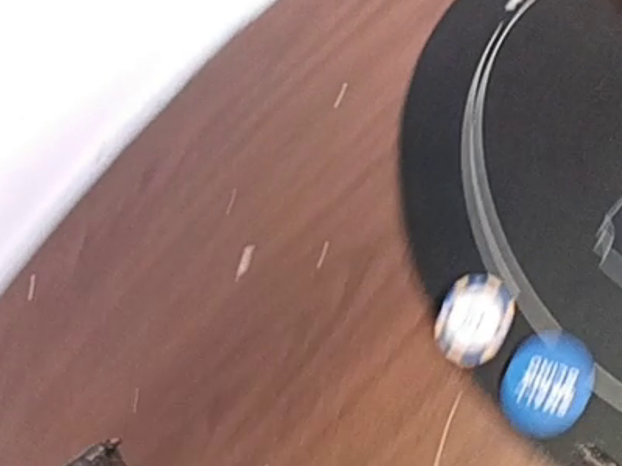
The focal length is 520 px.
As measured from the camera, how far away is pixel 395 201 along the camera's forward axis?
33.2 centimetres

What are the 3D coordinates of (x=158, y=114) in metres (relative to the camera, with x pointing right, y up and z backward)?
(-0.135, 0.103, -0.439)

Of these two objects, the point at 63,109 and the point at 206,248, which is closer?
the point at 206,248

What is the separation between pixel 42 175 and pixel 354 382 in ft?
1.09

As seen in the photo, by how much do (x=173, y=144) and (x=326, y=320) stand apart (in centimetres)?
20.1

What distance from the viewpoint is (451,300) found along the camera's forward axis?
0.936 ft

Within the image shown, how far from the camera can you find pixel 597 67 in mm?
314

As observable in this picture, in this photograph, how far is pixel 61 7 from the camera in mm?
351

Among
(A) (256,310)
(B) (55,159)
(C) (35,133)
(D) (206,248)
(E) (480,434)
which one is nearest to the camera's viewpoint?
(E) (480,434)

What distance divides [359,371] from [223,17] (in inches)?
13.20

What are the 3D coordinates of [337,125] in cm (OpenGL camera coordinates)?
(1.9, 7.7, -36.9)

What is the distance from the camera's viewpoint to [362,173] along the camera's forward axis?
34.8 centimetres

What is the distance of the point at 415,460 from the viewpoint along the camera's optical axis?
0.27m

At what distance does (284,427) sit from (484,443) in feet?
0.39

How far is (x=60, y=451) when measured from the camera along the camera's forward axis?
0.35 m

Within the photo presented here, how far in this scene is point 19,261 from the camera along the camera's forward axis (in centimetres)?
43.7

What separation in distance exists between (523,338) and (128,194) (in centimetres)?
31.7

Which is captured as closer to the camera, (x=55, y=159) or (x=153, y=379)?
(x=153, y=379)

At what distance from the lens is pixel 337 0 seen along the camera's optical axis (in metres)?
0.42

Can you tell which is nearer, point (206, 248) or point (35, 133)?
point (206, 248)

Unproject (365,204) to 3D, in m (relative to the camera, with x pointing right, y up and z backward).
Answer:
(0.035, 0.018, -0.339)

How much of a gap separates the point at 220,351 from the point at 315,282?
78mm

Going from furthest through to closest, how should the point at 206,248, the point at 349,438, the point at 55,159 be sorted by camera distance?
the point at 55,159 → the point at 206,248 → the point at 349,438
